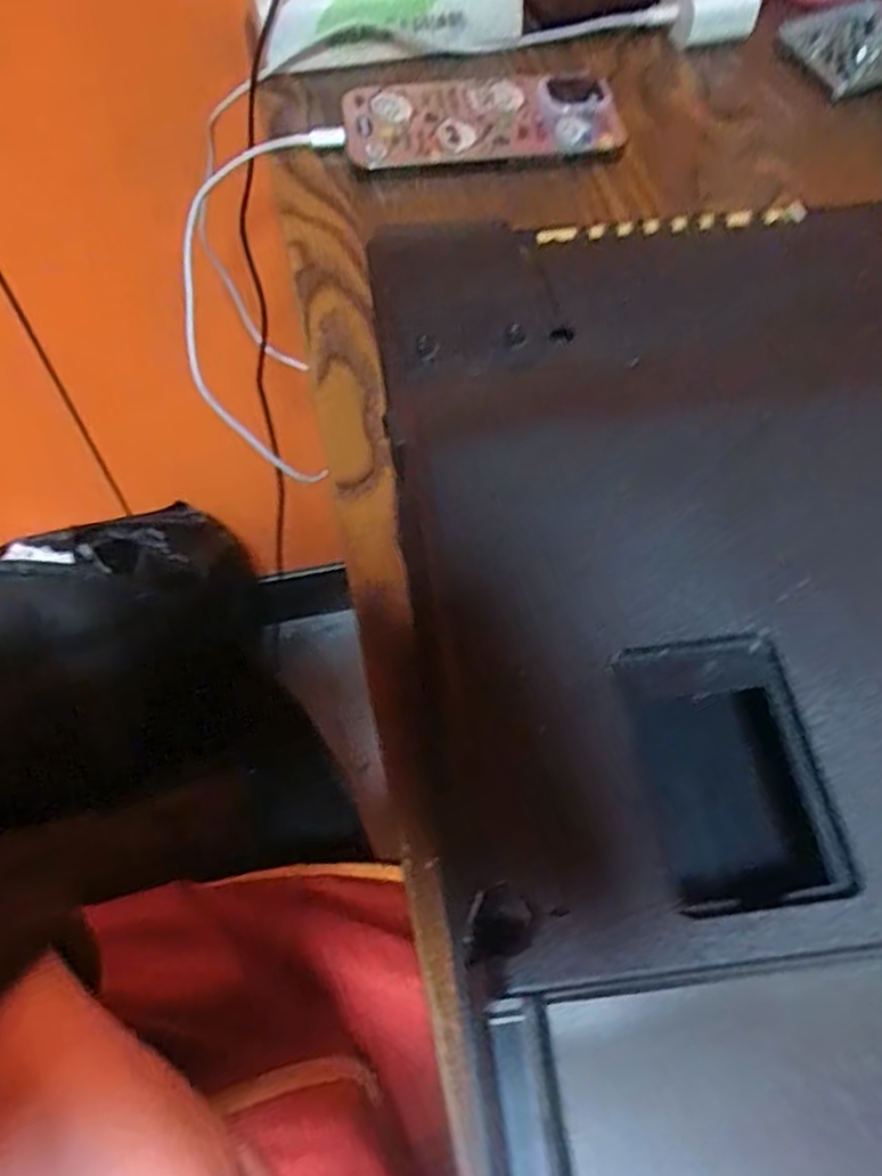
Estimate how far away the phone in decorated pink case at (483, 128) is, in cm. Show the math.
Opposite edges: (342, 130), (617, 112)
True size ≈ 14.1 cm
Size in the image = √((617 − 342)² + (130 − 112)²) = 276 px
Focal length ≈ 810 px
Depth = focal length × true size ÷ size in the image = 810 × 14.1 ÷ 276 = 41.4 cm
